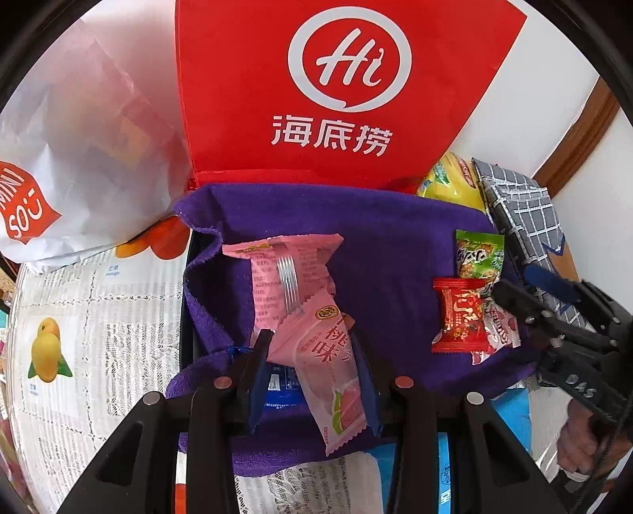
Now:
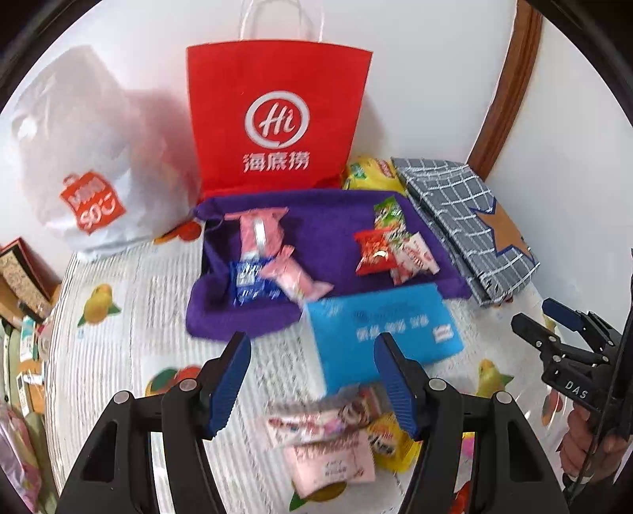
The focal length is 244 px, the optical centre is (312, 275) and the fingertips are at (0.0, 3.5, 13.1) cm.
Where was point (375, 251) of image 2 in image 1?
[462, 317]
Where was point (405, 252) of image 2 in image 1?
[492, 317]
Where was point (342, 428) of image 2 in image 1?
out of view
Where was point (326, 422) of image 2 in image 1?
out of view
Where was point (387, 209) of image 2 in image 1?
[486, 252]
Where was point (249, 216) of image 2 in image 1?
[269, 252]
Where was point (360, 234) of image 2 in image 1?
[442, 282]
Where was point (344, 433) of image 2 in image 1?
out of view
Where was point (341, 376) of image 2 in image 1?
out of view
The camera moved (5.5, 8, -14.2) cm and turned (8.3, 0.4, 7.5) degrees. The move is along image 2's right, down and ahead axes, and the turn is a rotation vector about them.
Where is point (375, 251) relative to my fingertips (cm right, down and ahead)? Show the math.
Same point in image 1: (462, 317)
Lens distortion: too large to triangulate
Estimated depth ~ 31.7 cm
Right of the camera = (x - centre x) * depth / focal length = (375 - 312) * 31.7 / 244 = 8.2 cm
Down from the camera = (y - centre y) * depth / focal length = (251 - 275) * 31.7 / 244 = -3.1 cm
From the fingertips = (right, down, depth) - fingertips = (8.2, -3.1, 31.7) - (0.0, 3.5, 13.1) = (8.2, -6.6, 18.6) cm
Between the fingers? no
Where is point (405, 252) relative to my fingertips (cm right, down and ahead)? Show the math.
Same point in image 1: (492, 317)
Lens distortion: too large to triangulate
Estimated depth ~ 32.9 cm
Right of the camera ~ 13.3 cm
Down from the camera ~ -3.3 cm
From the fingertips = (right, down, depth) - fingertips = (13.3, -3.3, 32.9) - (0.0, 3.5, 13.1) = (13.3, -6.8, 19.8) cm
Between the fingers? no
